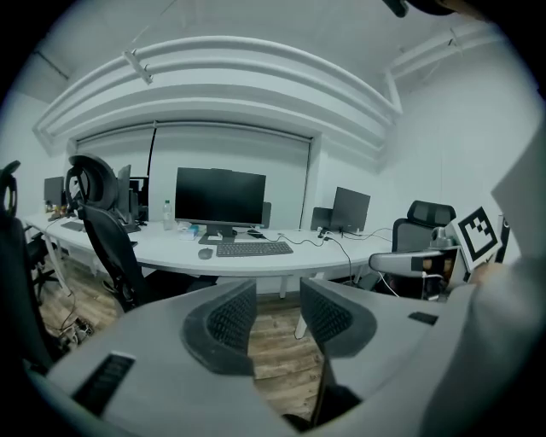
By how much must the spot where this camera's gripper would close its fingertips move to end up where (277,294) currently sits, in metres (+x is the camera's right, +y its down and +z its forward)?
(0.022, 0.820, 1.211)

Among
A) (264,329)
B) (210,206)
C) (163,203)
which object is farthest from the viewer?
(163,203)

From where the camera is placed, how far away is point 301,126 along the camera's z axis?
3.633 feet

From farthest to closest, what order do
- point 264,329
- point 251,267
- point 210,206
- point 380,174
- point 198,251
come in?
point 380,174 > point 264,329 > point 210,206 > point 198,251 > point 251,267

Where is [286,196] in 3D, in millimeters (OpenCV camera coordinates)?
(123, -226, 1394)

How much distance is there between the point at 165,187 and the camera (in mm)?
1073

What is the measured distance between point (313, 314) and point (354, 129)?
178.6cm

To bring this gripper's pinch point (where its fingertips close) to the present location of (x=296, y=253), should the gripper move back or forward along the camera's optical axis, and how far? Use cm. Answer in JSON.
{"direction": "forward", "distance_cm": 62.7}

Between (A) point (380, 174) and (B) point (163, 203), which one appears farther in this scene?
(A) point (380, 174)

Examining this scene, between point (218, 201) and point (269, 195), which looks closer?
point (218, 201)

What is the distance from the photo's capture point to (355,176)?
133.4 centimetres

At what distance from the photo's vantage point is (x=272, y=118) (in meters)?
1.018

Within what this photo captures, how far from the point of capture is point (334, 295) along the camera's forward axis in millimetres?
73

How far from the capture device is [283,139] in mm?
1264

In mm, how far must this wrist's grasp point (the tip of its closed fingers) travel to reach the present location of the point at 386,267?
140

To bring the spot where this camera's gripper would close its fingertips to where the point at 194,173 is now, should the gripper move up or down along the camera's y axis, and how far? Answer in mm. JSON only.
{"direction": "up", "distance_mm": 310}

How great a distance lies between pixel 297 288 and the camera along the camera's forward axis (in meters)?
1.365

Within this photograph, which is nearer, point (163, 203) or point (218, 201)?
point (218, 201)

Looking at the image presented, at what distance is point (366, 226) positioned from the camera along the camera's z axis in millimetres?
1491

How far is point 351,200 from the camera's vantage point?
1146mm

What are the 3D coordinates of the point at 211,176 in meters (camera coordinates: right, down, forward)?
(-0.373, -0.241, 0.689)

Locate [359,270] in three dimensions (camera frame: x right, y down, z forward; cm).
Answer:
(112.0, 70.1, 145.9)

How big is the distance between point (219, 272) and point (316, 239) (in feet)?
2.528

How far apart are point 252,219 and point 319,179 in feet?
2.726

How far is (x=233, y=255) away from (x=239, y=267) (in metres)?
0.093

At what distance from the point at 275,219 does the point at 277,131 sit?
0.959 m

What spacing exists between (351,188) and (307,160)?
60.8 centimetres
